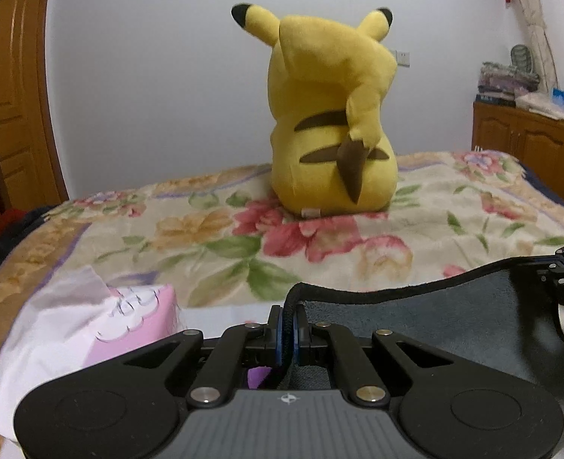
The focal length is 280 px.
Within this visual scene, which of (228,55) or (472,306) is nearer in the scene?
(472,306)

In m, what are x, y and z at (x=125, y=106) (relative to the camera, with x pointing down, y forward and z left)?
(-0.656, 1.206, 0.824)

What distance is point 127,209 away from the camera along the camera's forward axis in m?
0.557

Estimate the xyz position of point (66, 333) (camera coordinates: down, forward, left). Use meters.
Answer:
(0.065, 0.135, 0.144)

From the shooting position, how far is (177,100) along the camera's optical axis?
1.244 meters

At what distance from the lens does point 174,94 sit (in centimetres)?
122.8

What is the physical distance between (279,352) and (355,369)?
1.38 inches

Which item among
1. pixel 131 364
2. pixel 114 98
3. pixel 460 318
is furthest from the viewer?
pixel 114 98

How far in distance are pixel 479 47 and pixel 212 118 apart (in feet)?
5.665

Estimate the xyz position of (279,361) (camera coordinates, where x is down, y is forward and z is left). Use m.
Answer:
(0.048, 0.094, 0.001)

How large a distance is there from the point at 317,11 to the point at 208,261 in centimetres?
140.8

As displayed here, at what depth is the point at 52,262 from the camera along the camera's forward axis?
35.1cm

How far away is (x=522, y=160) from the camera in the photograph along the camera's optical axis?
1068 mm

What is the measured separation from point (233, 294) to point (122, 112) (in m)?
1.392

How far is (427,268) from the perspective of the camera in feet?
1.055

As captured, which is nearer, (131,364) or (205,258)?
(131,364)

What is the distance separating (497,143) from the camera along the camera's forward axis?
4.052 feet

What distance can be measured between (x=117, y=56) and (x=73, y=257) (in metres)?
1.291

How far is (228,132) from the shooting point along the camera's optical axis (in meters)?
1.352

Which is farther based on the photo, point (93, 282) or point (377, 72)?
point (377, 72)

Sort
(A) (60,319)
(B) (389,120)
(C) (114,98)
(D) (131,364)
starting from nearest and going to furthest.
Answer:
(D) (131,364) → (A) (60,319) → (C) (114,98) → (B) (389,120)

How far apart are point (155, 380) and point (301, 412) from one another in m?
0.038

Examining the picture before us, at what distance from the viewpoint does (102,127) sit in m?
1.232
